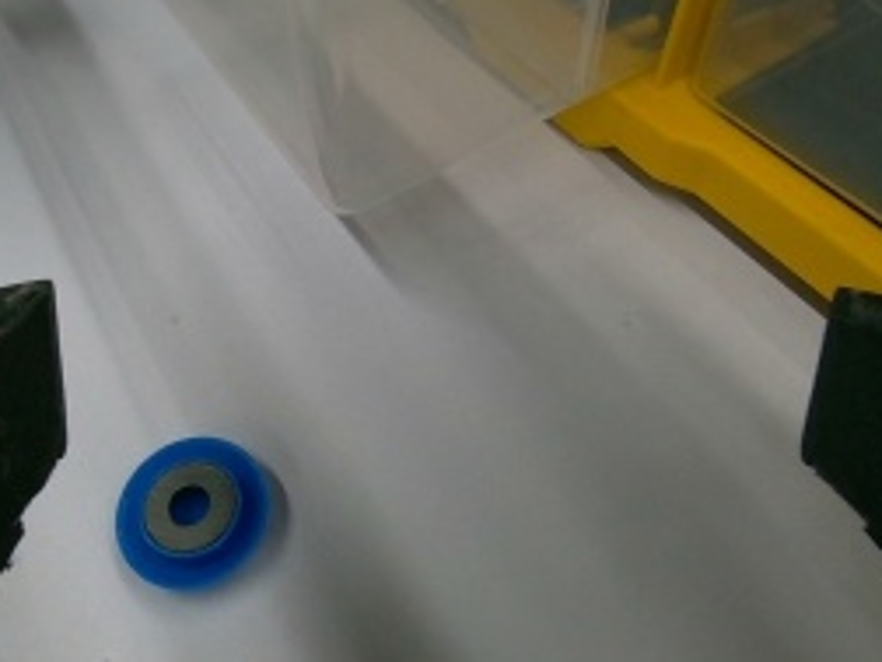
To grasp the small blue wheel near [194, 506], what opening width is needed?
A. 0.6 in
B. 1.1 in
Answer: B. 1.1 in
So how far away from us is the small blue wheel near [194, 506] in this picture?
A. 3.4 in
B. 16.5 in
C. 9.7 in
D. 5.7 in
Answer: D. 5.7 in
